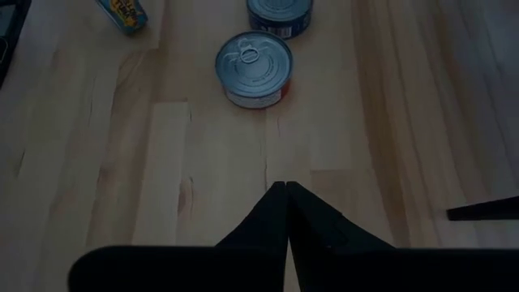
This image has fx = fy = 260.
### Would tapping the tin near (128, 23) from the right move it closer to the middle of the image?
no

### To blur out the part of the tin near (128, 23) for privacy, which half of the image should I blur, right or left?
left

